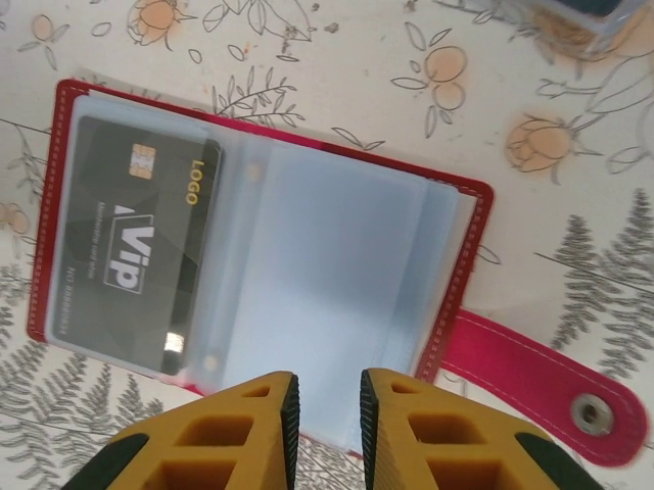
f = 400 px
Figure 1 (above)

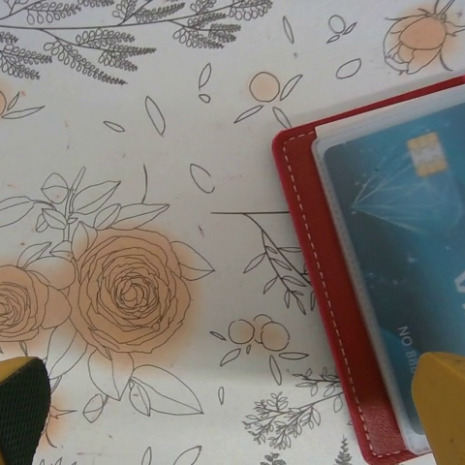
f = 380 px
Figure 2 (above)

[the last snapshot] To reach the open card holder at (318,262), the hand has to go right.
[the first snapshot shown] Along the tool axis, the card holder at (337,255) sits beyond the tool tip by 6 cm.
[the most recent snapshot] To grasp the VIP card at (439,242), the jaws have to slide right.
